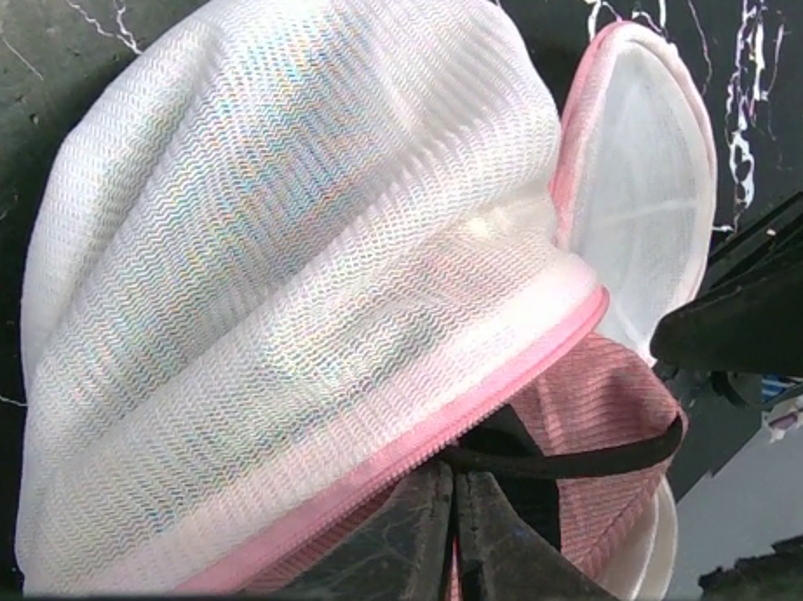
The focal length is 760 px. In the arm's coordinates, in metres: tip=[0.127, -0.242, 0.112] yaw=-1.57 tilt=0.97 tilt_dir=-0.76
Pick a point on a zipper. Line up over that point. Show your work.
Zipper: pixel (234, 568)
Going straight down, the gripper lands at: (451, 464)
Error right in the image ≈ -0.047 m
Error up in the image ≈ -0.006 m
Image right, in the arm's axes = (cos(yaw), sin(yaw)) = (cos(-1.57), sin(-1.57)) = (0.001, -1.000)
Image up, in the arm's axes = (-sin(yaw), cos(yaw)) = (1.000, 0.001)
Move = error right × image right + error up × image up = -0.047 × (0.001, -1.000) + (-0.006) × (1.000, 0.001) = (-0.006, 0.047) m
Goal = tip + move = (0.127, -0.242) + (-0.006, 0.047) = (0.121, -0.195) m
Distance to move = √((-0.006)² + 0.047²) = 0.047 m
Lined up before the move (within 0.02 m)? 0.047 ≥ 0.02, so no
